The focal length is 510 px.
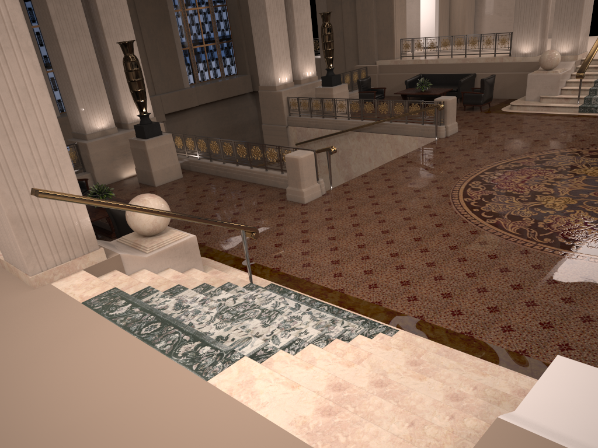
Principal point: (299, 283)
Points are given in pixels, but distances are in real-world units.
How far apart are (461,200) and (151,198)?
4.92m

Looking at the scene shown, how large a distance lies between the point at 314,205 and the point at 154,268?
3.79 m

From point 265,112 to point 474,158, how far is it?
7315mm

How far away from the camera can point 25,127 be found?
4417mm

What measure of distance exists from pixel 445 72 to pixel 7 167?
47.6 ft

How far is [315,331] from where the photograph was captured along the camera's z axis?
4366mm

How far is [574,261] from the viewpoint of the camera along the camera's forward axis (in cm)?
609

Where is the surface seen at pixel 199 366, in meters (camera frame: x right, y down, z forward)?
(-0.67, 0.56, 3.46)

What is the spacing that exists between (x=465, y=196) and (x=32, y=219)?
639 cm

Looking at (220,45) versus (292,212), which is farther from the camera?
(220,45)

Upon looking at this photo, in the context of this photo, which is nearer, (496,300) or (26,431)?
(26,431)

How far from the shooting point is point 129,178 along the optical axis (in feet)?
38.4

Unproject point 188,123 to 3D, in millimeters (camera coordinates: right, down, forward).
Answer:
(-4493, -6487, 20887)

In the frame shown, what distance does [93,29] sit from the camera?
11.1 metres

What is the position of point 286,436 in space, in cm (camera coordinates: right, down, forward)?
(-7, 84, 280)

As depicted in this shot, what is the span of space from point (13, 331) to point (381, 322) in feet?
11.2

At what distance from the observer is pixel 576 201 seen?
7.68 meters

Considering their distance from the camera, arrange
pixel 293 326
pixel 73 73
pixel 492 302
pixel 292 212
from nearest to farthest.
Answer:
1. pixel 293 326
2. pixel 492 302
3. pixel 292 212
4. pixel 73 73

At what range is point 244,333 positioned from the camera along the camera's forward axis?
400cm

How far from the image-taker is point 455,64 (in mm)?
15534

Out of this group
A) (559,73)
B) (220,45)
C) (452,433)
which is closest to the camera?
(452,433)

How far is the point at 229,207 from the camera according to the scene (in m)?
9.19
